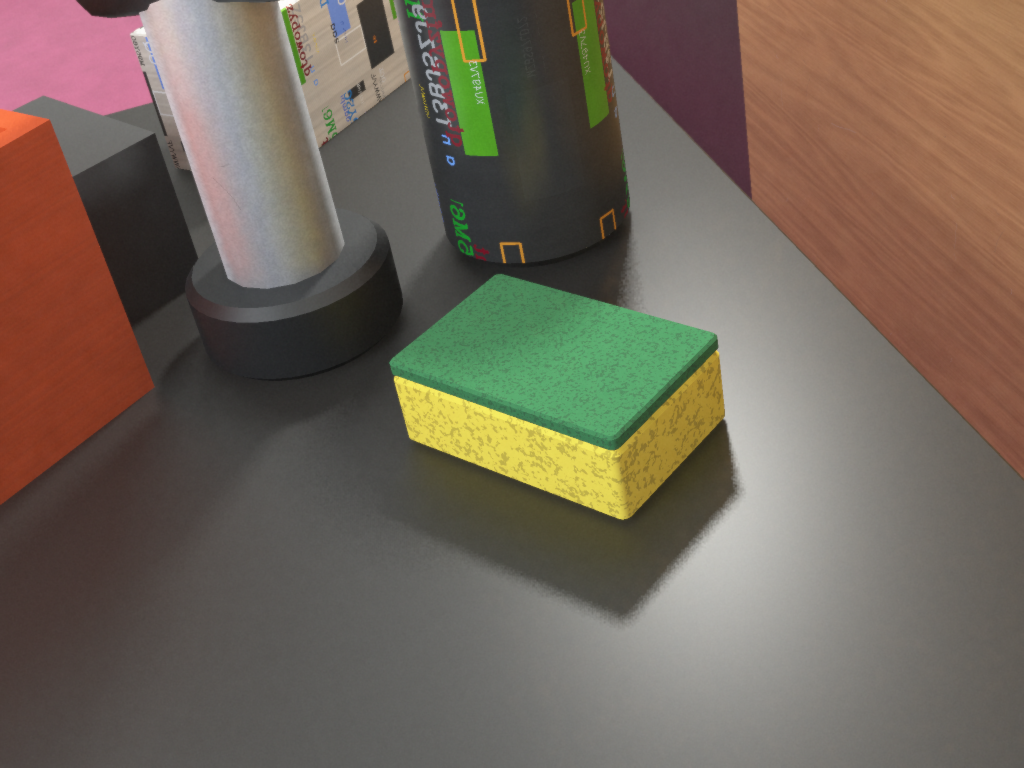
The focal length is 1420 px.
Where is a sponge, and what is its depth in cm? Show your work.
Pixel: (562, 392)
Edges: (423, 333), (702, 439)
Apparent size = √((702 - 423)² + (439 - 333)²) = 298 px
Real size ≈ 10.5 cm
Depth = focal length · real size / apparent size = 1420 · 10.5 / 298 = 50.0 cm
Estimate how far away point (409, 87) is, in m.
0.776
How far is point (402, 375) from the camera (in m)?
0.496
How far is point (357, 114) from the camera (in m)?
0.752
